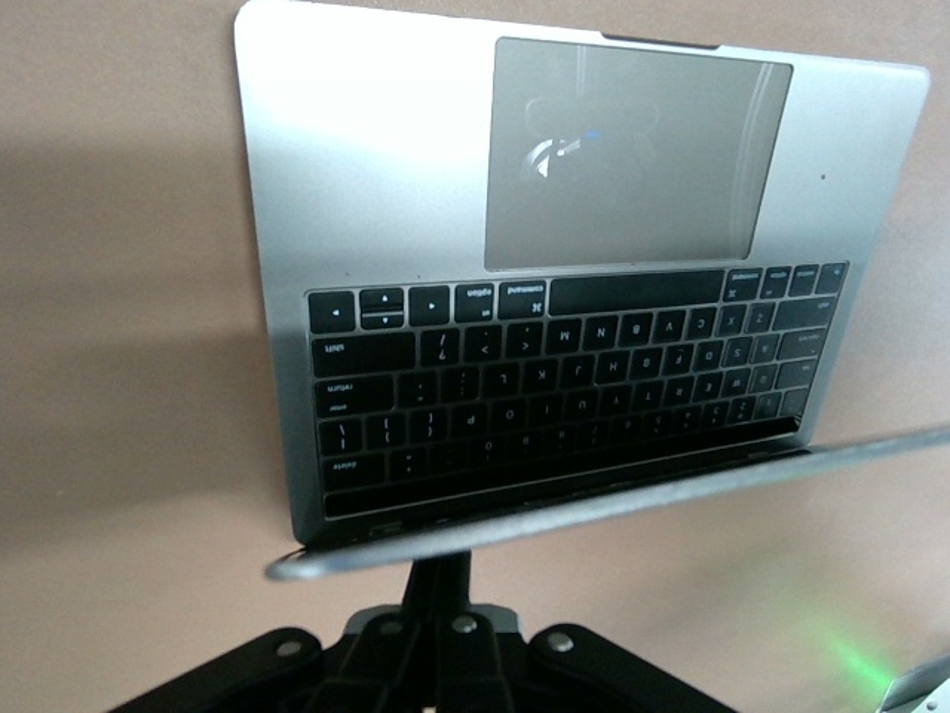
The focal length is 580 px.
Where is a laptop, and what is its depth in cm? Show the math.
Position in the image: (566, 259)
Edges: (533, 530), (584, 31)
Span in the image = √((584 − 533)² + (530 − 31)²) = 502 px
True span ≈ 19.7 cm
Depth = focal length × true span / span in the image = 580 × 19.7 / 502 = 22.8 cm
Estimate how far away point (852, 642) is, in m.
0.51
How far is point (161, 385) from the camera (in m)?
0.21
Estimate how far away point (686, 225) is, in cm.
25.4
